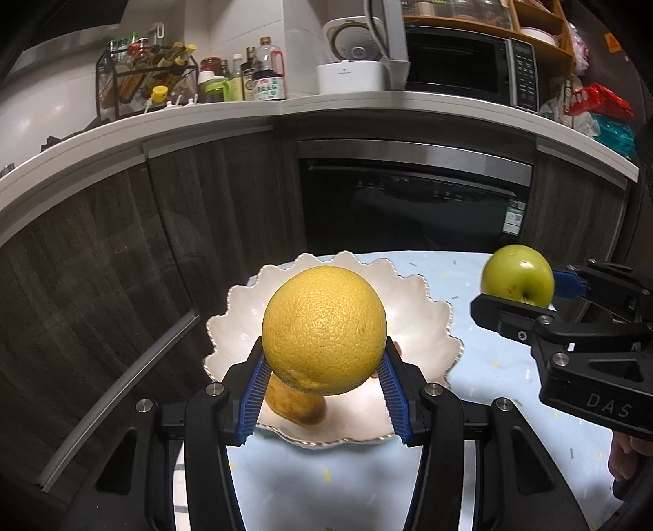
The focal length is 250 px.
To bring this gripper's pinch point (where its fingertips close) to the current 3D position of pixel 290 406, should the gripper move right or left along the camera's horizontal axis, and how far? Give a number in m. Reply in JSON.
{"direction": "left", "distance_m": 0.030}

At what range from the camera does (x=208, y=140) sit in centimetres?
39.7

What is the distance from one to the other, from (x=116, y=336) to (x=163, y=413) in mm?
380

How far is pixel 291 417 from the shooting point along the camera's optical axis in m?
0.204

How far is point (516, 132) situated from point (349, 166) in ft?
1.354

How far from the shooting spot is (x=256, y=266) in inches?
25.06

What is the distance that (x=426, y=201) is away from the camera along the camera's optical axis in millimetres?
534

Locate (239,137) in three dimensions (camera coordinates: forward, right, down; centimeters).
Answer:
(46.7, -18.4, -30.7)

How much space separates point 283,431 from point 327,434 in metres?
0.049

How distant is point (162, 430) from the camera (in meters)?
0.060

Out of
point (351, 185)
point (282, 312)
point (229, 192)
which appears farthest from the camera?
point (351, 185)

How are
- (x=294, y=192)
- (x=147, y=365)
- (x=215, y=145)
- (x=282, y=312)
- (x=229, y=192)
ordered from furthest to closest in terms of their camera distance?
1. (x=294, y=192)
2. (x=229, y=192)
3. (x=215, y=145)
4. (x=147, y=365)
5. (x=282, y=312)

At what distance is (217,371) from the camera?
221 millimetres

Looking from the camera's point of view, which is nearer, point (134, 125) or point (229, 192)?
point (134, 125)

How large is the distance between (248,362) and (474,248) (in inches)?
24.11

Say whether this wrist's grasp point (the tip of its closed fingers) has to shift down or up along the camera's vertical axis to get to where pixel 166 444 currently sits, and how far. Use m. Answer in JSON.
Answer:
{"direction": "down", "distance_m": 0.022}

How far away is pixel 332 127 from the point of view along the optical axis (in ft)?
1.737

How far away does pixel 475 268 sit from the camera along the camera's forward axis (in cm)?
43.4

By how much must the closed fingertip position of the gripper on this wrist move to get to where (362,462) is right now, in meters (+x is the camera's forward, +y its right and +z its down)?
(0.063, 0.038, 0.143)

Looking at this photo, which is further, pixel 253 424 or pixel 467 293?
pixel 467 293

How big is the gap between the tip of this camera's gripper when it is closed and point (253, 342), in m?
0.200

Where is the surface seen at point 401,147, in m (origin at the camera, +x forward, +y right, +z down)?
(0.487, 0.174, -0.292)

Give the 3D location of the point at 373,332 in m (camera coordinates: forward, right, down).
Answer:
(0.094, 0.019, 0.021)

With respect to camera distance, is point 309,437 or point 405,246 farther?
point 405,246

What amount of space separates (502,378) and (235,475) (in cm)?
32.8

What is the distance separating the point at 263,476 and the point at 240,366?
18.0 cm

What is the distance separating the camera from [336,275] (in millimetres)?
104
